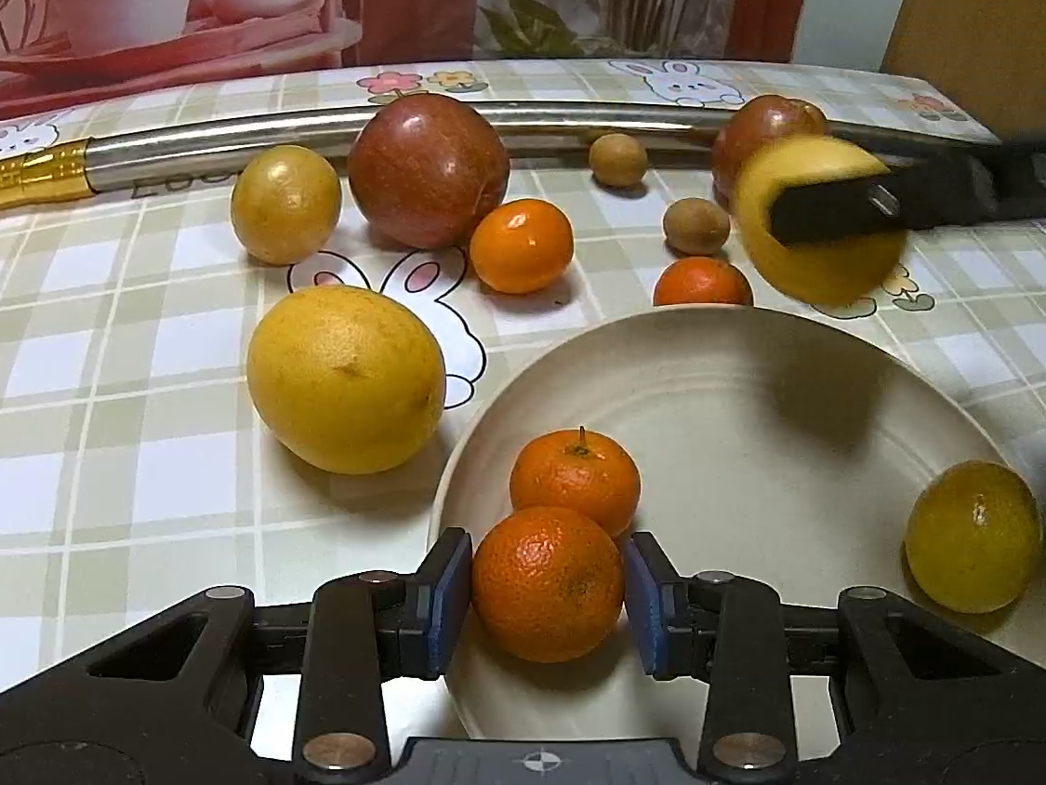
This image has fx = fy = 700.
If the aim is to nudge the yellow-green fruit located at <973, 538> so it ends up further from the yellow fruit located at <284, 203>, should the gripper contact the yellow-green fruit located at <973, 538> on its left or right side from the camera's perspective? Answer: Left.
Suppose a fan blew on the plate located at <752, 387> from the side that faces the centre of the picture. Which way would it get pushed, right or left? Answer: Right.
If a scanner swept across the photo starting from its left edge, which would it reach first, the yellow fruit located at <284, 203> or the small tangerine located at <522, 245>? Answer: The yellow fruit.
